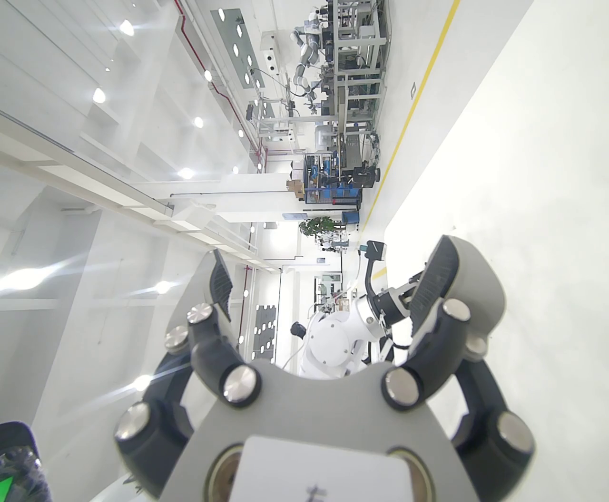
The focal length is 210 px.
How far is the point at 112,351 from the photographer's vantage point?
4030 millimetres

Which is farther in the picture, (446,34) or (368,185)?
(368,185)

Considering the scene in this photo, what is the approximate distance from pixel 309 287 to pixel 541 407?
280.77 inches

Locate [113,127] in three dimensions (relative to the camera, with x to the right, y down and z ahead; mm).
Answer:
(-4019, -2072, 4070)

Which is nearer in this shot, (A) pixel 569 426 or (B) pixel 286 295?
(A) pixel 569 426

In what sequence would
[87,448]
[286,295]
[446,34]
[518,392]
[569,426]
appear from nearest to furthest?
[569,426], [518,392], [446,34], [87,448], [286,295]

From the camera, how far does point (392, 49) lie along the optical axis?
9.897 feet

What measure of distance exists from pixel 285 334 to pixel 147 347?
3.595 metres

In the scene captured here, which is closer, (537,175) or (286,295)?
(537,175)

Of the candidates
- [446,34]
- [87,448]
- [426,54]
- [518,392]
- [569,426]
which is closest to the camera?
[569,426]

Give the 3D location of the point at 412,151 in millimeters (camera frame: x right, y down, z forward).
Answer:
(992, -926, 2337)

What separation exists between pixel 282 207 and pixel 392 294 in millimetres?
5109

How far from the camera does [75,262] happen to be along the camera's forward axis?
3.837 m

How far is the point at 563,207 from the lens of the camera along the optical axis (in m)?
0.208

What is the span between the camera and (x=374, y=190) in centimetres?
420.3

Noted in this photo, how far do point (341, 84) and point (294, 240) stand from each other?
4.714 metres

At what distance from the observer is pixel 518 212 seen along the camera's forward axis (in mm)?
261

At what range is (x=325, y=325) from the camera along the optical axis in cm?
38.1

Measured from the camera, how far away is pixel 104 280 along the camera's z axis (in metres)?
4.145

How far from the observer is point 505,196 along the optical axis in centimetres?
28.1

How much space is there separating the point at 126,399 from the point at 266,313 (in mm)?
3704

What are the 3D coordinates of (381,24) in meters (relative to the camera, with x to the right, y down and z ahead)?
(0.886, -3.158, 3.179)

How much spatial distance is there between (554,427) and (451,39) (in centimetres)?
227.2
